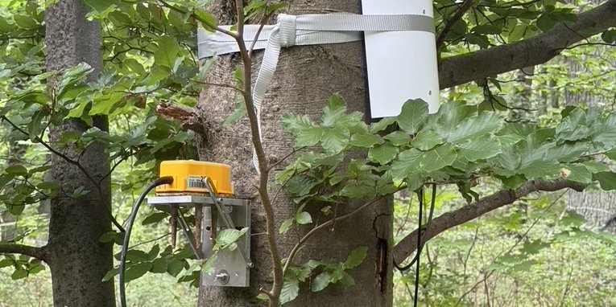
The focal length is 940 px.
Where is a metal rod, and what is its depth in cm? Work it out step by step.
Location: (225, 217)
Opposite edges: (205, 177), (251, 267)
Size in pixels = sqrt((251 - 205)^2 + (267 - 177)^2) = 101 px
Actual size: about 17.2 cm
Depth = focal length * actual size / size in pixels = 940 * 17.2 / 101 = 160.1 cm
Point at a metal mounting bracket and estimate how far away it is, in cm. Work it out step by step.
Location: (210, 227)
Opposite edges: (196, 195), (246, 286)
Size in pixels = sqrt((246 - 196)^2 + (286 - 195)^2) = 104 px
Actual size: about 18.2 cm
Depth = focal length * actual size / size in pixels = 940 * 18.2 / 104 = 164.5 cm
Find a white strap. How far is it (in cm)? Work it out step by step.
Location: (302, 36)
Opposite edges: (199, 57), (431, 17)
Size in pixels = sqrt((431 - 199)^2 + (57 - 17)^2) = 235 px
Actual size: about 41.8 cm
Depth = focal length * actual size / size in pixels = 940 * 41.8 / 235 = 167.2 cm
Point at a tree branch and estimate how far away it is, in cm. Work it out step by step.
Location: (478, 210)
Opposite edges: (393, 249), (581, 183)
Size in pixels = sqrt((581 - 393)^2 + (249 - 183)^2) = 199 px
Actual size: about 43.5 cm
Depth = focal length * actual size / size in pixels = 940 * 43.5 / 199 = 205.5 cm
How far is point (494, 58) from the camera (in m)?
2.094
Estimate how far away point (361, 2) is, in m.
1.696
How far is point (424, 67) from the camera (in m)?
1.682
